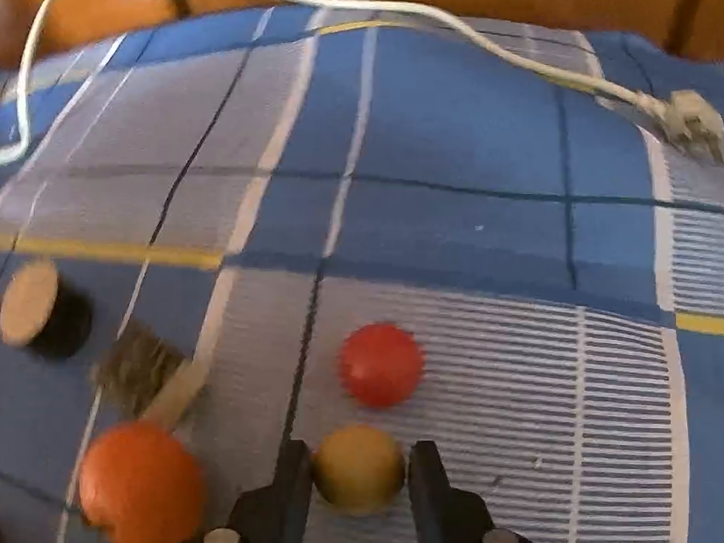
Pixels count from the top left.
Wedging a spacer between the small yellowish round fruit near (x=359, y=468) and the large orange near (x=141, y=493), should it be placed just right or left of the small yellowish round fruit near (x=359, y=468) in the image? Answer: left
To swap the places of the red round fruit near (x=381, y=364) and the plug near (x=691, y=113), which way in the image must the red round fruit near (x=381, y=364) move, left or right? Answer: right
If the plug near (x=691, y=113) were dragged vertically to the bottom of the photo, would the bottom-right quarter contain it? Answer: yes
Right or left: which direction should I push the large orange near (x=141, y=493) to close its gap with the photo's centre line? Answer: right
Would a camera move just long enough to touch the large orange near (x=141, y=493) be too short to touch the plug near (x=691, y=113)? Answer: yes
